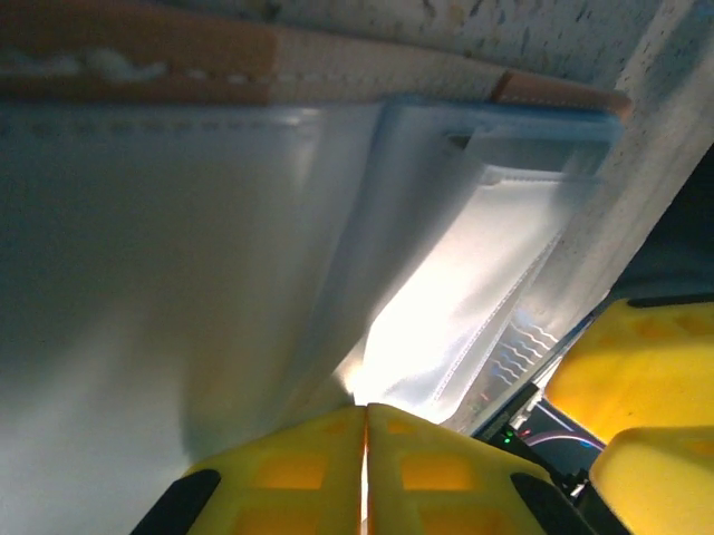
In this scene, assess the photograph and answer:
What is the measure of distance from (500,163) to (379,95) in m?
0.032

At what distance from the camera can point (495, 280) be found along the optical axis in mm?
106

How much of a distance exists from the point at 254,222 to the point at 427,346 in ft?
0.231

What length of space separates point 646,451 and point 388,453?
0.055 meters

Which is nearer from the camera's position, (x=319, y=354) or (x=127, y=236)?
(x=127, y=236)

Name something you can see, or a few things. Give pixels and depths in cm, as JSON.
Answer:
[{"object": "card holder", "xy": [446, 279], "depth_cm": 8.8}]

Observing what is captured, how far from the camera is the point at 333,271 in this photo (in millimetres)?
62

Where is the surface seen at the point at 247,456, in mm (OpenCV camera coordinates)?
(-17, 29, 67)

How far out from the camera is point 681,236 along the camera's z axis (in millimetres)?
522

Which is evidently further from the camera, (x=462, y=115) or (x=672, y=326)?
(x=672, y=326)

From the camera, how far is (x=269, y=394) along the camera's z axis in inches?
2.74

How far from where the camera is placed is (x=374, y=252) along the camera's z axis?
6.5 centimetres

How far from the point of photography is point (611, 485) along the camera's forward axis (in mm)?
90

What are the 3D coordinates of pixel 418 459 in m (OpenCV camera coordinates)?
(0.010, 0.031, 0.070)

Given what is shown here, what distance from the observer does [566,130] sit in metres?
0.083

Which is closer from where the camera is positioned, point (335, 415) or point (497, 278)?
point (335, 415)

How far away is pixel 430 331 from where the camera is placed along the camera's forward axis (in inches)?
3.99

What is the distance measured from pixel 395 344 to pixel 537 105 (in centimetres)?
5.4
